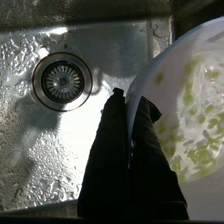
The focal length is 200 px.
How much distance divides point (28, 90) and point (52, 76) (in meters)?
0.052

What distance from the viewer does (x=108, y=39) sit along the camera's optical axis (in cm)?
38.2

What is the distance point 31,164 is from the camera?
413 mm

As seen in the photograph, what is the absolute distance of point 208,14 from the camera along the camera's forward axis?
287 mm

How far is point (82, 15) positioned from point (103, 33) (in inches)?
1.97

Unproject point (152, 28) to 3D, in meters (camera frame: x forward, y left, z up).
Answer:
(0.390, -0.076, 0.158)

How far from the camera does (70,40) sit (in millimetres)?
371

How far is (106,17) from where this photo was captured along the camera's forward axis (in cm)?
36.4

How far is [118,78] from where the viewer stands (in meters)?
0.403

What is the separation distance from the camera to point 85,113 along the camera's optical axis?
1.342 ft

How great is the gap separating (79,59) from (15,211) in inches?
13.92

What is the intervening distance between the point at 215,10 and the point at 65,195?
43.6cm

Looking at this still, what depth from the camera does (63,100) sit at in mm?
396

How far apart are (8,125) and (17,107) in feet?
0.133

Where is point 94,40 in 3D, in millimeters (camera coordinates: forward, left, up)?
(378, 34, 133)

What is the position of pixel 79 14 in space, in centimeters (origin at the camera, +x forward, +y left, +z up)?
(34.4, 5.5, 16.5)

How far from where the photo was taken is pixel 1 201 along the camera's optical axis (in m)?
0.421

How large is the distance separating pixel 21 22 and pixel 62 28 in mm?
69
